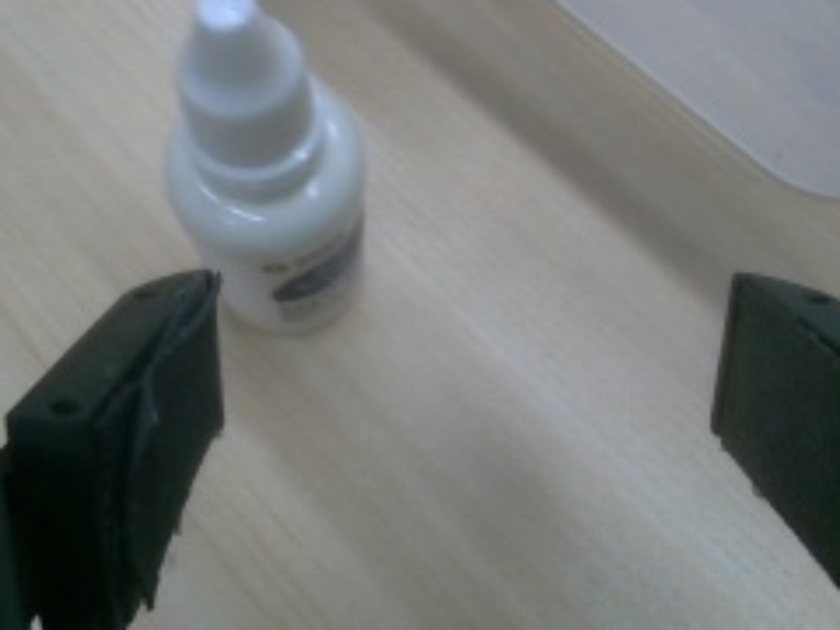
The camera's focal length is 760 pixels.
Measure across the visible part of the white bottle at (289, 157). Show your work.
True size ≈ 2.8 cm
Edges: (169, 157), (362, 157)
Size in pixels = 362 - 169 = 193 px
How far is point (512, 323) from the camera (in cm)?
15.8
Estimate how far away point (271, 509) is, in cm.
14.3
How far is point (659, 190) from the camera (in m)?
0.17
